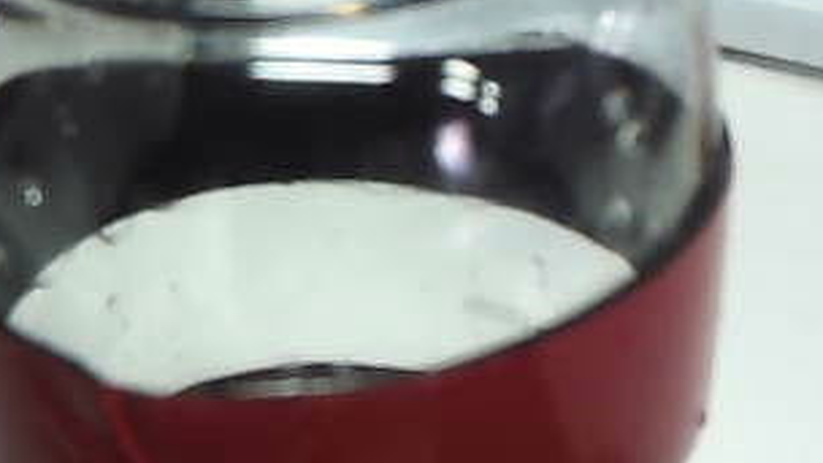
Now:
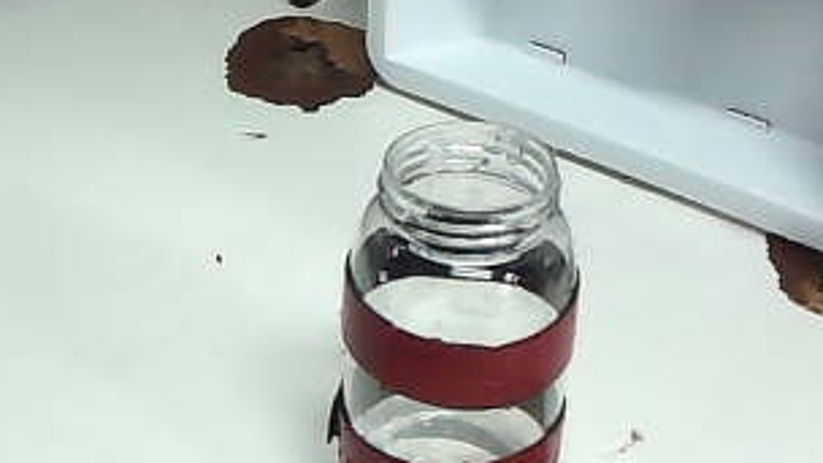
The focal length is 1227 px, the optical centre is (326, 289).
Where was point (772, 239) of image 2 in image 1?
out of view
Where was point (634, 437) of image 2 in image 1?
out of view
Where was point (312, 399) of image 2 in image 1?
out of view
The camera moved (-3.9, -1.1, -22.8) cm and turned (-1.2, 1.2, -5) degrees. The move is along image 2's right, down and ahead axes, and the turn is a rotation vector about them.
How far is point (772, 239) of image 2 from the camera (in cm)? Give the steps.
Match in image 1: out of view, so can't triangulate
Depth by eye ~ 51.0 cm
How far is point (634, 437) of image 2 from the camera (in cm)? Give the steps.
Match in image 1: out of view, so can't triangulate
Depth by eye ~ 41.9 cm
